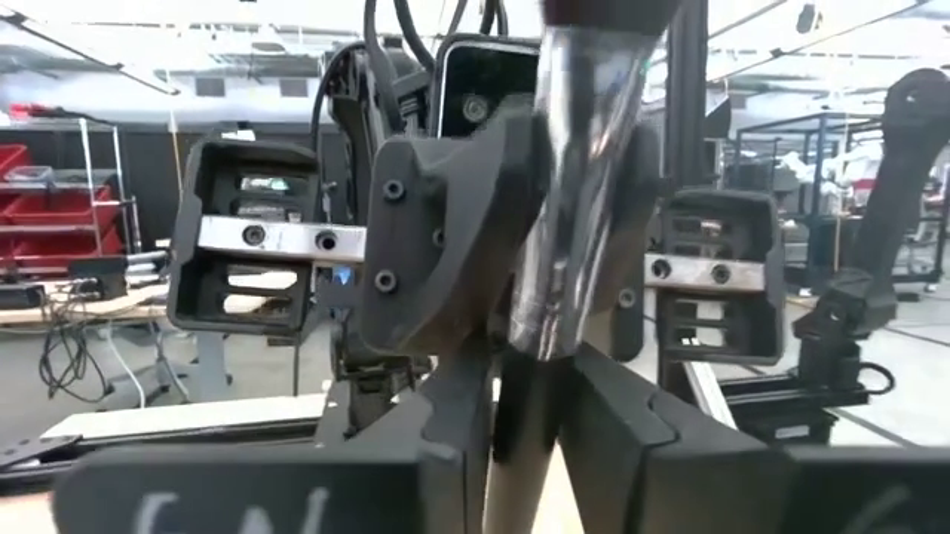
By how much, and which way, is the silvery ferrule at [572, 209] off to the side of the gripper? Right: 0.5 centimetres.
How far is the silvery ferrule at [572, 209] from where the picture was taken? Roughly 8.0 centimetres.
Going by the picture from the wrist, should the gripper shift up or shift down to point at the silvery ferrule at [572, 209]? Up.
